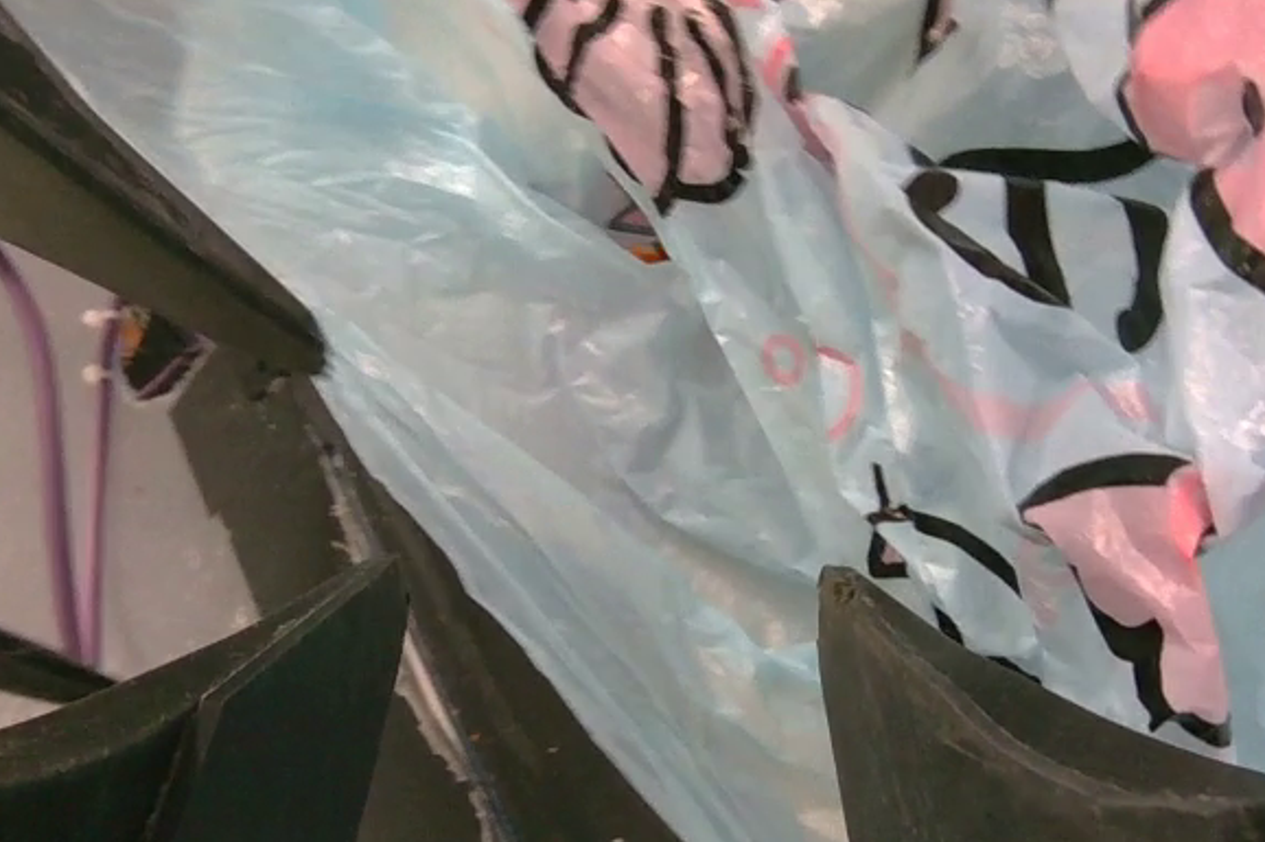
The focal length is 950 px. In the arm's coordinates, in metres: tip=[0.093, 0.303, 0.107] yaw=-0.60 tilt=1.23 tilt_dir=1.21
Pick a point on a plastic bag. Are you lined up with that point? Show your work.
Plastic bag: at (1007, 344)
Spot straight below the gripper: (841, 638)
Error right in the image ≈ 0.067 m
Error up in the image ≈ 0.018 m
Image right, in the arm's axes = (cos(yaw), sin(yaw)) = (cos(-0.60), sin(-0.60)) = (0.825, -0.565)
Image up, in the arm's axes = (-sin(yaw), cos(yaw)) = (0.565, 0.825)
Move = error right × image right + error up × image up = 0.067 × (0.825, -0.565) + 0.018 × (0.565, 0.825) = (0.065, -0.023) m
New position = tip + move = (0.093, 0.303) + (0.065, -0.023) = (0.158, 0.280) m
Length of the move = √(0.065² + (-0.023)²) = 0.069 m
Lined up (within 0.02 m)? 0.069 ≥ 0.02, so no
